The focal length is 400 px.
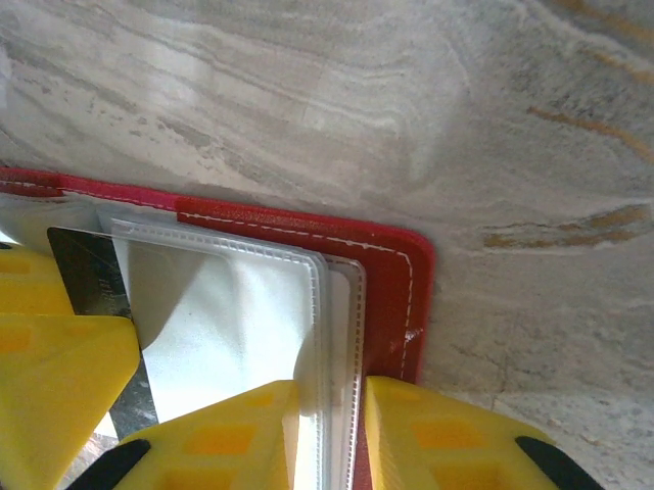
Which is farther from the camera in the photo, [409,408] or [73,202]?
[73,202]

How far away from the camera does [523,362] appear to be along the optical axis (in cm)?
7.7

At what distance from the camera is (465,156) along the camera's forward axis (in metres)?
0.065

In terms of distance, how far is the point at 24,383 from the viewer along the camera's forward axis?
7.5 cm

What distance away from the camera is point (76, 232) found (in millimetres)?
98

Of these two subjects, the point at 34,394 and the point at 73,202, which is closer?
the point at 34,394

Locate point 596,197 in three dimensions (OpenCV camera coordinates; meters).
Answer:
(0.041, -0.007, 0.060)

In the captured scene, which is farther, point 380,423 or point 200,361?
point 200,361

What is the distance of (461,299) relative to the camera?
3.02 inches

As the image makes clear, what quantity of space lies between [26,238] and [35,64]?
0.047 meters

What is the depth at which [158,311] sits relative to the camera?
101 millimetres

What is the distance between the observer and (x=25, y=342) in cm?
8.3

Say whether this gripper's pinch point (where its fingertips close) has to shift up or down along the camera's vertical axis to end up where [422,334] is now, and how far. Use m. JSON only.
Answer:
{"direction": "up", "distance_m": 0.017}

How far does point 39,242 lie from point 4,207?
0.015 m

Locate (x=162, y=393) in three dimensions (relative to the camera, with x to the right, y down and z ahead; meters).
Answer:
(-0.048, 0.043, 0.116)

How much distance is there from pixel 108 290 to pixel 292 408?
0.191 ft

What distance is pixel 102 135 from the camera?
3.77 inches

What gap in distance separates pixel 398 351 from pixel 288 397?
25mm

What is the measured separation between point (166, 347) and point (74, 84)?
0.224ft

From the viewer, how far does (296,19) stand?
6.6 centimetres

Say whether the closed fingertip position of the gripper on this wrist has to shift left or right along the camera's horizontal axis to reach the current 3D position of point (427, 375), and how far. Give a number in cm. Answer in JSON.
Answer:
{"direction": "right", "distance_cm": 2.1}

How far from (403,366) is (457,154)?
4.6 cm

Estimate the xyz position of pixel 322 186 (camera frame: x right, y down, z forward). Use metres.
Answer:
(-0.001, -0.012, 0.078)

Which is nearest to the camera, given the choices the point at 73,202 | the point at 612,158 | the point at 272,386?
the point at 612,158

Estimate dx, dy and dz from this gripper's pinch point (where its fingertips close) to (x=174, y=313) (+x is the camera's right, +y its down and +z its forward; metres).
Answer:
(-0.040, -0.018, 0.006)

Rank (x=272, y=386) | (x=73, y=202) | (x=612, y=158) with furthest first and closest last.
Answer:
(x=73, y=202) → (x=272, y=386) → (x=612, y=158)

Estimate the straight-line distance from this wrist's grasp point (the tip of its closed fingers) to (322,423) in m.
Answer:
0.008
